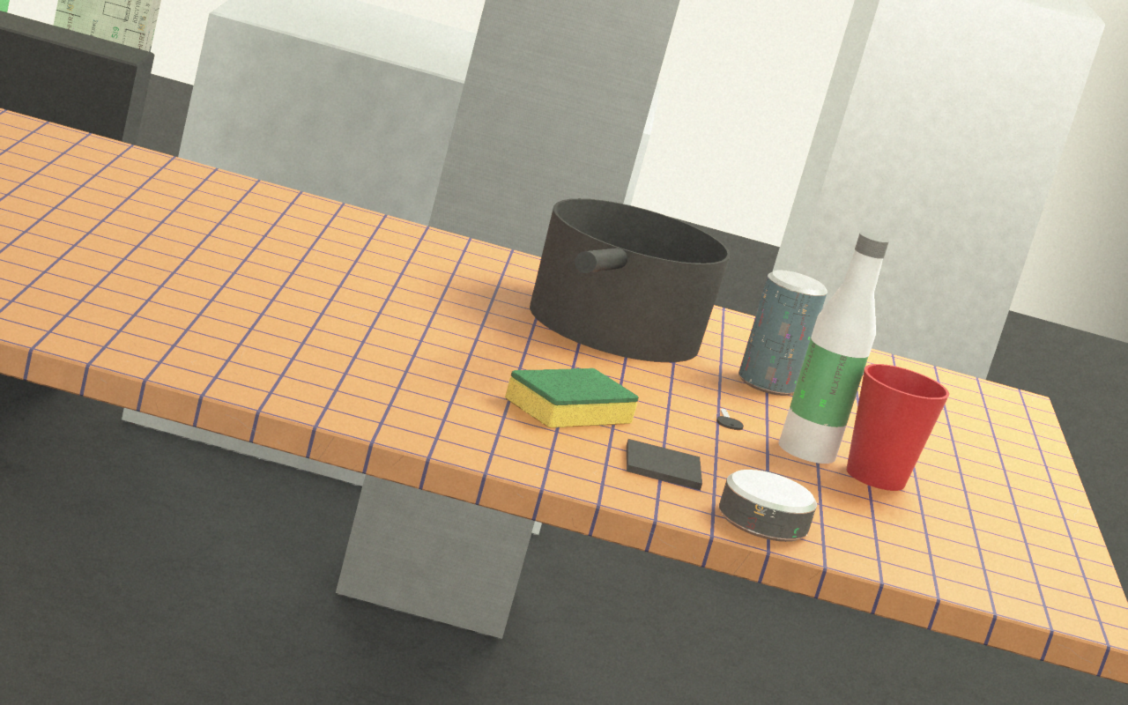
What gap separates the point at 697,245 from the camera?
8.545 ft

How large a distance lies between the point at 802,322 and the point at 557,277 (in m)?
0.266

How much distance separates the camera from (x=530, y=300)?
2.567 metres

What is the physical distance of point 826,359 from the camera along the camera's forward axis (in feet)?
7.494

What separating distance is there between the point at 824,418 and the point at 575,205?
1.454ft

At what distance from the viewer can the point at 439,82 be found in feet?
13.399

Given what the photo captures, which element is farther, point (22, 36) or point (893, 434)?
point (22, 36)

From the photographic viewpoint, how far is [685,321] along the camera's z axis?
8.159ft

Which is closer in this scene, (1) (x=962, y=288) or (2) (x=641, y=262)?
(2) (x=641, y=262)

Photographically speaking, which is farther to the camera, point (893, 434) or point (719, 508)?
point (893, 434)

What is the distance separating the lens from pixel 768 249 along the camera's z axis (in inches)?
268.47

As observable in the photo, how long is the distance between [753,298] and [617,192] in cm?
268.8

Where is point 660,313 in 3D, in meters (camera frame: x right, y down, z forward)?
(0.102, -0.042, 2.465)

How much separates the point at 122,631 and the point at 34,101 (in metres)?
1.197

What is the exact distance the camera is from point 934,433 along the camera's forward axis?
250.9 cm

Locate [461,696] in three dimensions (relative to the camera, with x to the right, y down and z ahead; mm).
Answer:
(-161, 538, 3632)

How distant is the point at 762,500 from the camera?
2072 mm
